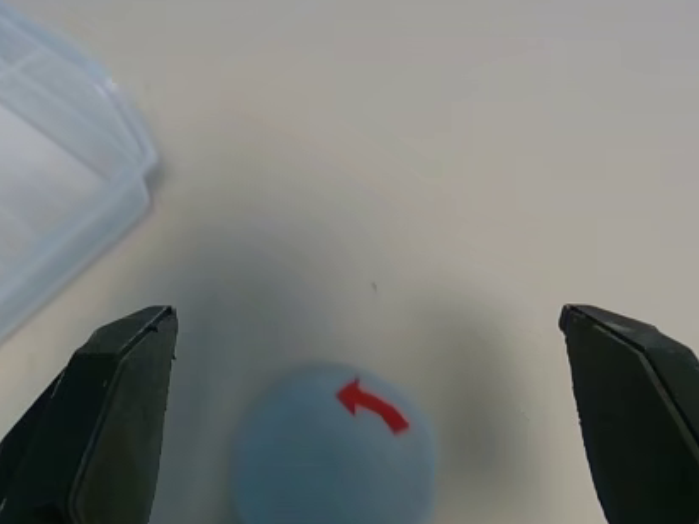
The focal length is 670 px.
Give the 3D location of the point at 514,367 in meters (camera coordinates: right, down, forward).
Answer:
(0.044, 0.028, 0.181)

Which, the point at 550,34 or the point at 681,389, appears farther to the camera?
the point at 550,34

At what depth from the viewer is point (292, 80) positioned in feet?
0.797

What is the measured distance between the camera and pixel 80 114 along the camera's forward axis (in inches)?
9.23

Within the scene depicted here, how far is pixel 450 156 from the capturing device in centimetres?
22.1

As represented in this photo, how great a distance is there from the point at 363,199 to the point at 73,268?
92 millimetres

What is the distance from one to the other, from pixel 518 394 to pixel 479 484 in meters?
0.027

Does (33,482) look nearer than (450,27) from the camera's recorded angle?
Yes

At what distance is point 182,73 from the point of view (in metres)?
0.247

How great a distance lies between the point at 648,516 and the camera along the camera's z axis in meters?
0.091

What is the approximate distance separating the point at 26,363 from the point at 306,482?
8.7 centimetres

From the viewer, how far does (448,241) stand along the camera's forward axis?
204mm

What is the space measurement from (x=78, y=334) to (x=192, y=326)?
0.108 feet

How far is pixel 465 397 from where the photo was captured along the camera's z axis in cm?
17.6

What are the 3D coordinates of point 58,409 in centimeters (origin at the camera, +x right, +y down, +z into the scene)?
(-3.8, 1.9, 8.4)

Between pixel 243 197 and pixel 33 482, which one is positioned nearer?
pixel 33 482

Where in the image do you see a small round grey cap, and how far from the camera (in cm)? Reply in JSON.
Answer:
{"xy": [335, 470], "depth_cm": 16.5}

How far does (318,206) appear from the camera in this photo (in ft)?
0.695
